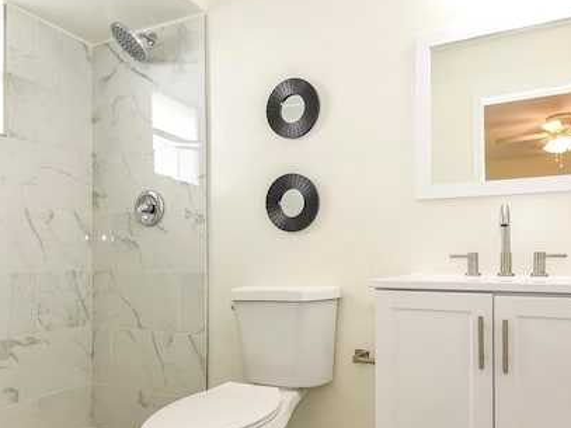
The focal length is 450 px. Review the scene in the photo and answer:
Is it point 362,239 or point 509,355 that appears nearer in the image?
point 509,355

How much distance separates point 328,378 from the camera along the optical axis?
1.75 metres

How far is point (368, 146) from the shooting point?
180 centimetres

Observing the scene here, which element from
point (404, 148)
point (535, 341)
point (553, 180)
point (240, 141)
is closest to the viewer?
point (535, 341)

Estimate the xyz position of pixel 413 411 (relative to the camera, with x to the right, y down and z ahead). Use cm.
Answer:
(36, 56, 122)

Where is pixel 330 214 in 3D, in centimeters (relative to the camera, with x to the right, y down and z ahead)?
(19, 0, 186)

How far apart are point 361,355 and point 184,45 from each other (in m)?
1.69

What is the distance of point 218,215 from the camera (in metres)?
2.16

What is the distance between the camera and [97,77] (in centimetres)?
260

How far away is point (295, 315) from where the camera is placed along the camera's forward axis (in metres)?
1.68

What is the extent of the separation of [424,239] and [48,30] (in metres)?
2.11

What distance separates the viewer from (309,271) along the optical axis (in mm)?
1892

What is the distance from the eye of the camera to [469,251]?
156 cm

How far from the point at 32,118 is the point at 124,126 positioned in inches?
15.6

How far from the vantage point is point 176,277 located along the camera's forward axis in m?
2.24

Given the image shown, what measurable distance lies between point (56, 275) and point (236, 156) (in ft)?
3.61

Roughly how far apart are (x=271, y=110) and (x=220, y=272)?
2.56 ft

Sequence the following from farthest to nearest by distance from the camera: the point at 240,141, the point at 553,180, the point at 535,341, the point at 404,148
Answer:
the point at 240,141 > the point at 404,148 > the point at 553,180 > the point at 535,341

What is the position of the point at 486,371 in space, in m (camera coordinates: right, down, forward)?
(0.53, 0.42, 1.13)

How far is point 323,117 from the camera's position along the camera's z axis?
191 centimetres

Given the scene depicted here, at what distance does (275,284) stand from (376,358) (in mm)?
764

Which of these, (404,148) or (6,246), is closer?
(404,148)

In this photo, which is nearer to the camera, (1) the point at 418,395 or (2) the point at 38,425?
(1) the point at 418,395
